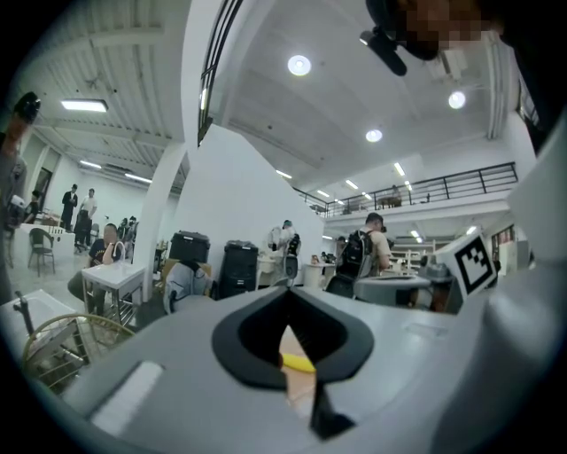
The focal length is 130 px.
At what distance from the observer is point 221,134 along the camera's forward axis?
2.703 m

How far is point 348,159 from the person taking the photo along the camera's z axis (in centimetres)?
583.4

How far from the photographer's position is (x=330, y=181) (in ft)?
24.527

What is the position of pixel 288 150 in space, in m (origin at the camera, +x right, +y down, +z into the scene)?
(0.267, -3.503, 6.301)

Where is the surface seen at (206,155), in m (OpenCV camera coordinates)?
(-1.649, -1.375, 2.480)

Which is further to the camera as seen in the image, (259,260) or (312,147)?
(312,147)

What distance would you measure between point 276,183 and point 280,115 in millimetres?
3274

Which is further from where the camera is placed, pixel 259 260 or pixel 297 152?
pixel 297 152

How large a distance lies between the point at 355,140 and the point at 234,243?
5.964 m

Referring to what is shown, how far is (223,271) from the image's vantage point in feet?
6.188

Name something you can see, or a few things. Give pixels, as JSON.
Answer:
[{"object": "corn cob", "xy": [298, 362]}]

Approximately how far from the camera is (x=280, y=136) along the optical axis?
18.236 ft

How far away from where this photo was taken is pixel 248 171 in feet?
9.826

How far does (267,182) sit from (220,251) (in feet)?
6.523

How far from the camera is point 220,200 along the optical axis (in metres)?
2.559

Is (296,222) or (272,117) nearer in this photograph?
(296,222)

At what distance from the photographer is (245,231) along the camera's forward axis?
2811 millimetres

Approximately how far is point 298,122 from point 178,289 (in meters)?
6.073
